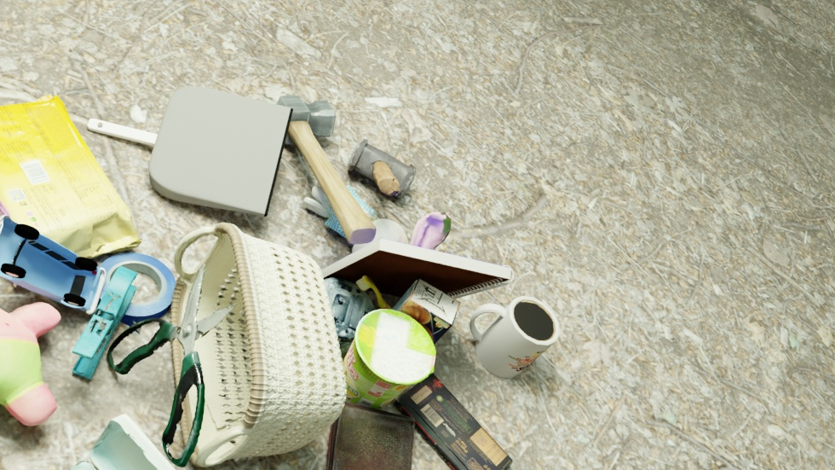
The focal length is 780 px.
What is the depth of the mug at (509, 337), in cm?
103.8
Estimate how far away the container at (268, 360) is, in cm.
83.5
